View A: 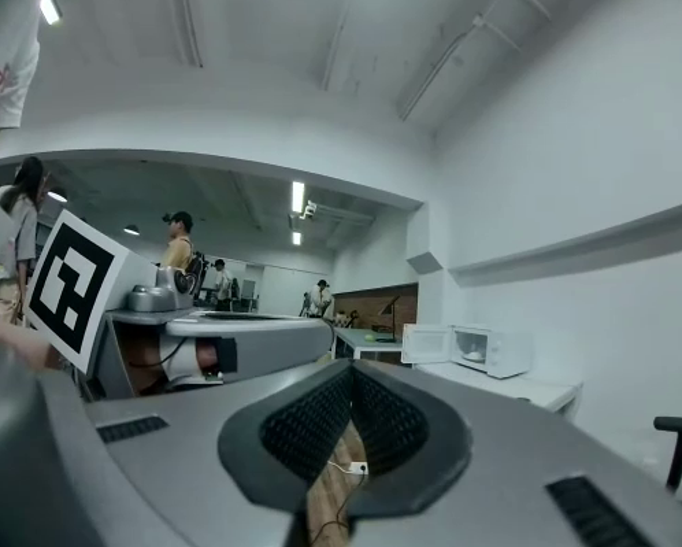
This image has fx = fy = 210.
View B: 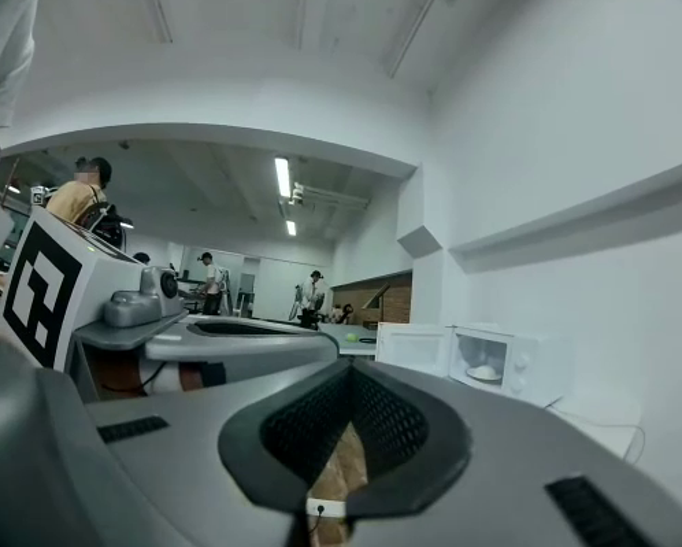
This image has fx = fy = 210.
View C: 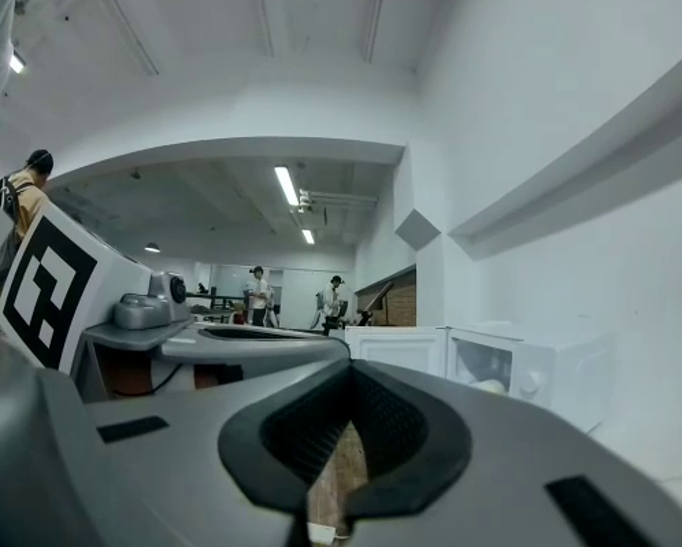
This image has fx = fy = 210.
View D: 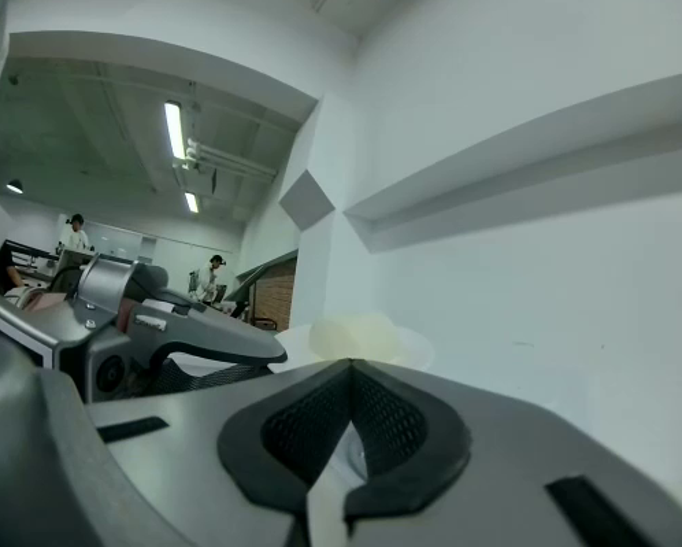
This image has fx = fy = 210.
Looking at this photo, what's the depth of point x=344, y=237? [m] Depth: 0.86 metres.
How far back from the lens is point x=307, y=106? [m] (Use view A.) Roughly 1.74 metres from the viewpoint.
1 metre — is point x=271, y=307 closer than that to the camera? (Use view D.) no
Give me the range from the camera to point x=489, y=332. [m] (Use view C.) Its depth is about 0.48 metres.
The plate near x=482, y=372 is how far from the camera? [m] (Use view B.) Approximately 0.73 metres.
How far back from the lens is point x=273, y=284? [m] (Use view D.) Looks like 2.52 metres.
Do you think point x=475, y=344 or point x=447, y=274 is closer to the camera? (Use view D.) Point x=475, y=344 is in front.
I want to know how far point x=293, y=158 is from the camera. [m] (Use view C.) 2.81 metres from the camera.
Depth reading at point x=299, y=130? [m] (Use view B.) Close to 1.28 metres.
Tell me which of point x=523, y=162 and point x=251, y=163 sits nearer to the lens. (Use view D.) Point x=523, y=162.
